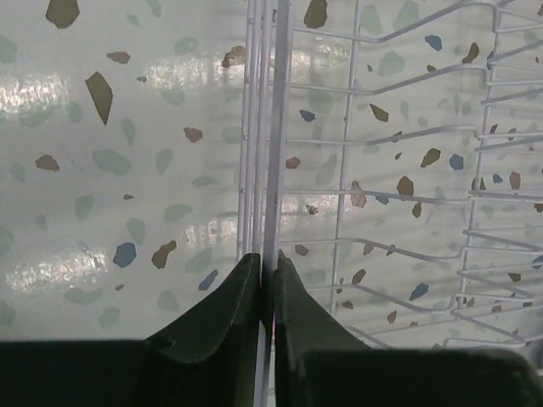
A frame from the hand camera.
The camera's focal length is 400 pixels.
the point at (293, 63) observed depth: 24.5 cm
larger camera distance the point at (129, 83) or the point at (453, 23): the point at (453, 23)
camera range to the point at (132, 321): 25.0 cm
